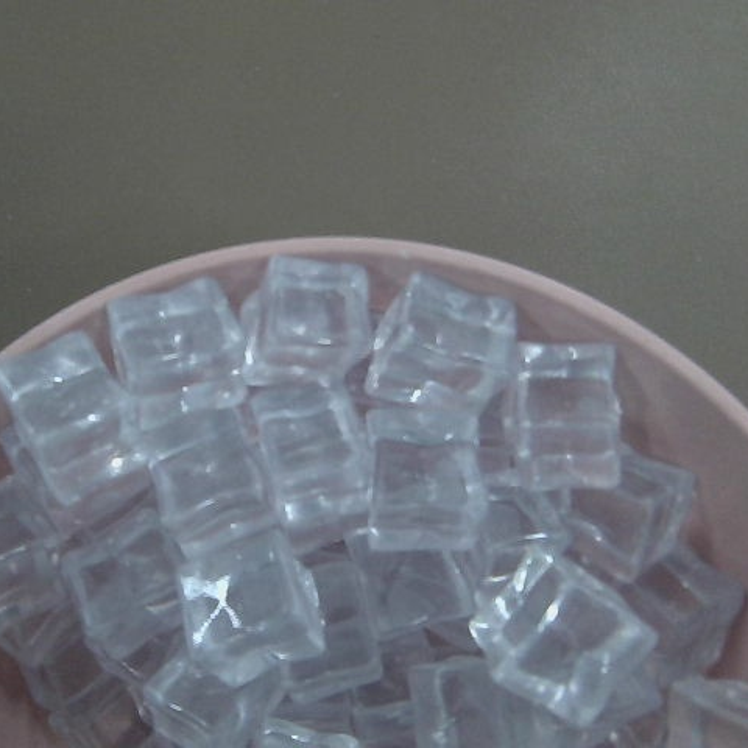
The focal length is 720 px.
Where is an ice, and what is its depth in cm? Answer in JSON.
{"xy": [307, 326], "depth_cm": 14.9}
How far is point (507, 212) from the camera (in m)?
0.25
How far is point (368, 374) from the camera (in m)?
0.15
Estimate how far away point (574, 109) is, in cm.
26.0
